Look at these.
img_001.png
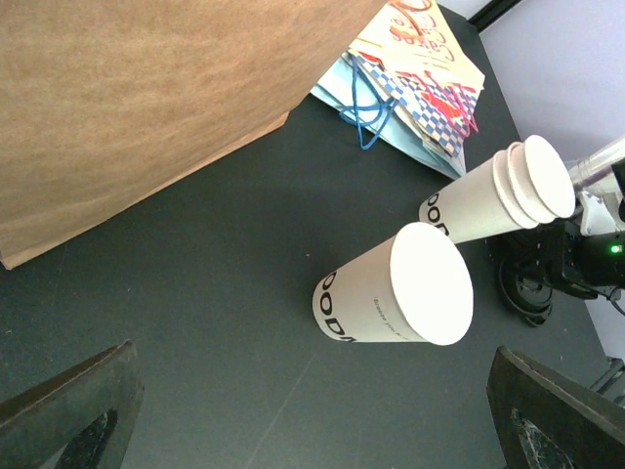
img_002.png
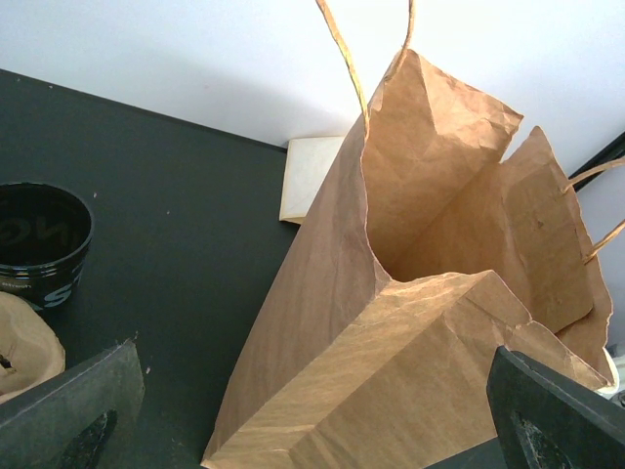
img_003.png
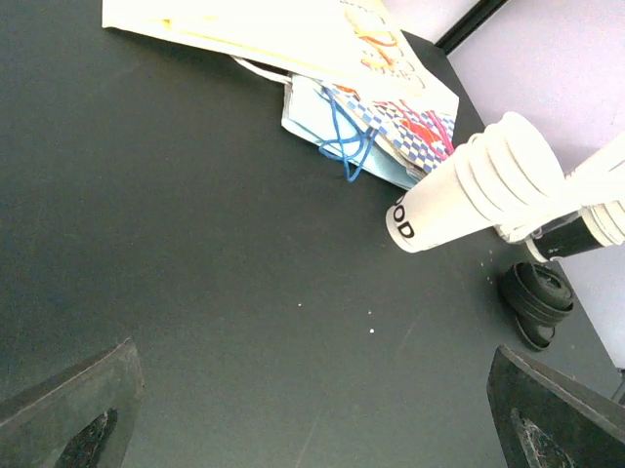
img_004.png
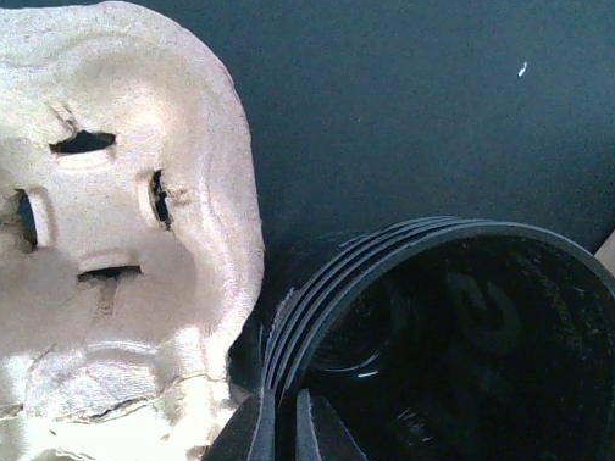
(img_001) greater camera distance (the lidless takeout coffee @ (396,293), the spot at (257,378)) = the spot at (257,378)
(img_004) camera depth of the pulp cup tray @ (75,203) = 6 inches
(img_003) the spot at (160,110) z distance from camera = 13 inches
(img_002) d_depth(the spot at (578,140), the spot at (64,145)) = 12 inches
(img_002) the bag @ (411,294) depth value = 6 inches
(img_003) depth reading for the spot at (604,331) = 27 inches
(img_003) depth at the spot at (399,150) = 18 inches
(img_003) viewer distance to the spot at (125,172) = 11 inches
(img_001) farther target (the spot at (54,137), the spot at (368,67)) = the spot at (368,67)
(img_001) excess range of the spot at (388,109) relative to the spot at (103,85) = 13 inches
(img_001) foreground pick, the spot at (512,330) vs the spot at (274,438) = the spot at (274,438)
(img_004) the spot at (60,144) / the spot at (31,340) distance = 3 inches
